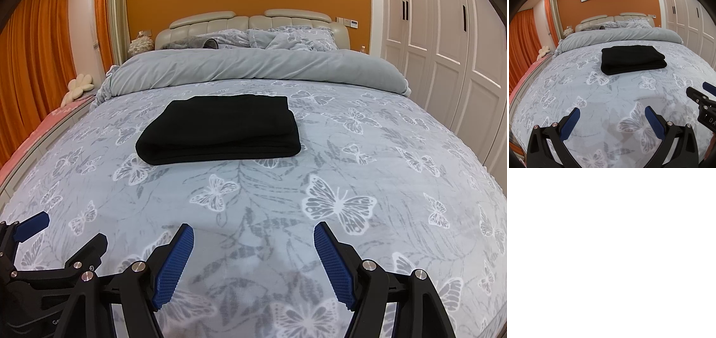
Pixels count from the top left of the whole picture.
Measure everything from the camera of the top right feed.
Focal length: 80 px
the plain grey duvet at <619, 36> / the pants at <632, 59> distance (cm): 64.0
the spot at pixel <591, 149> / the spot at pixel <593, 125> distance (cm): 7.1
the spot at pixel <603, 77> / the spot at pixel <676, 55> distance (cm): 54.1
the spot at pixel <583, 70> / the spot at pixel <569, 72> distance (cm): 9.7
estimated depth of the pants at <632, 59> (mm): 317
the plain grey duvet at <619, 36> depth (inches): 30.9
